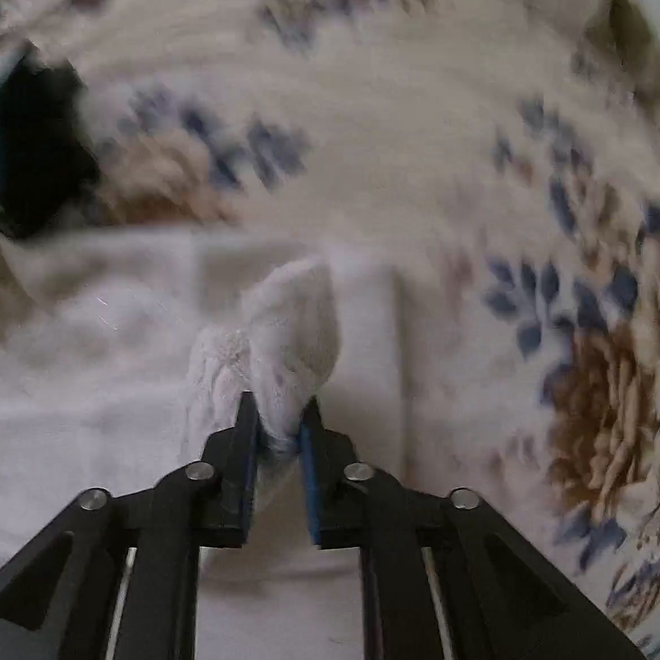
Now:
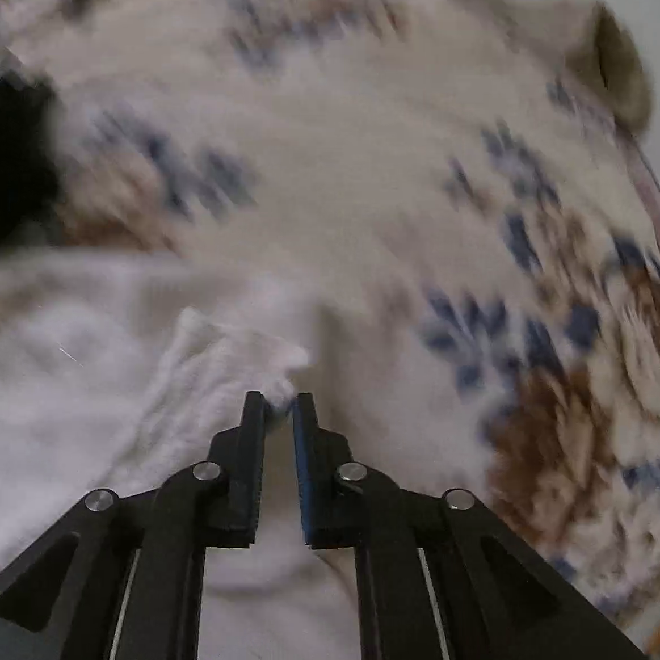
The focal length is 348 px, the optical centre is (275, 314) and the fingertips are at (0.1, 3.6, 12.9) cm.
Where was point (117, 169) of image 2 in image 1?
[159, 148]
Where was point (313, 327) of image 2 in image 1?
[385, 293]
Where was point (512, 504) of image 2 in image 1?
[570, 463]
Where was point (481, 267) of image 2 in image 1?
[531, 233]
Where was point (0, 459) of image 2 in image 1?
[38, 454]
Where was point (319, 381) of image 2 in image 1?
[394, 347]
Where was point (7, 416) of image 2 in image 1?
[46, 408]
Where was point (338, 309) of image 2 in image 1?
[406, 274]
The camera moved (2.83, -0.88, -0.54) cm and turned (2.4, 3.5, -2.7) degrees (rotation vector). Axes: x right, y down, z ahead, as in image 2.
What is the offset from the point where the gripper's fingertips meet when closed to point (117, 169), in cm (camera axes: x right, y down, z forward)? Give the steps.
In image 1: (159, 148)
Lens distortion: too large to triangulate
Depth by eye ≈ 25.4 cm
Right of the camera ≈ -13.4 cm
Down from the camera ≈ -12.3 cm
Offset = (right, down, depth) - fingertips = (-13.4, -12.3, 25.4) - (0.1, 3.6, 12.9) = (-13.5, -15.9, 12.5) cm
If I closed now, would that point be between the fingertips? no
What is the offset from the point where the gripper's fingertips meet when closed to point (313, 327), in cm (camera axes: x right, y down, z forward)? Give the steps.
In image 1: (385, 293)
Lens distortion: too large to triangulate
Depth by eye ≈ 20.6 cm
Right of the camera = (x - centre x) * depth / focal length = (313 - 275) * 20.6 / 348 = 2.2 cm
Down from the camera = (y - centre y) * depth / focal length = (327 - 314) * 20.6 / 348 = 0.8 cm
Offset = (right, down, depth) - fingertips = (2.2, 0.8, 20.6) - (0.1, 3.6, 12.9) = (2.1, -2.8, 7.7) cm
If I closed now, would that point be between the fingertips? no
